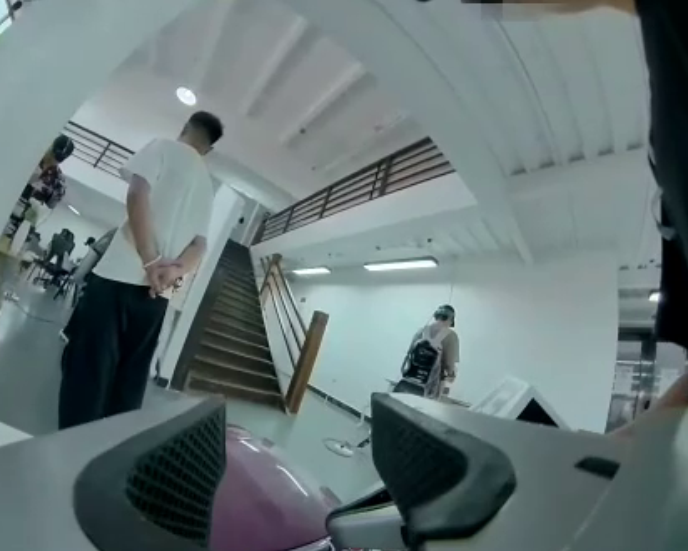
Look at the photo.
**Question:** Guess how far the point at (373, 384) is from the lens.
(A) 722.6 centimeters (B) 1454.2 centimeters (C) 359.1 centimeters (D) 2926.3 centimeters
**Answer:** (C) 359.1 centimeters

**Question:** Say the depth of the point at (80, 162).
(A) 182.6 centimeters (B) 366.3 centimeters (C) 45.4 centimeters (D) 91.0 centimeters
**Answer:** (B) 366.3 centimeters

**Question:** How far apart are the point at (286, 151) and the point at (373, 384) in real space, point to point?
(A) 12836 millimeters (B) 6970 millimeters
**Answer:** (B) 6970 millimeters

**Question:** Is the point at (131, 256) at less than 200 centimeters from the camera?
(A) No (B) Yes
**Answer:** (B) Yes

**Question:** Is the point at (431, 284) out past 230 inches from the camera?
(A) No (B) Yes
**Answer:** (A) No

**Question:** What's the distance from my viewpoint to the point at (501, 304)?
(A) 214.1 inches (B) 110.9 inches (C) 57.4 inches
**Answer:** (B) 110.9 inches

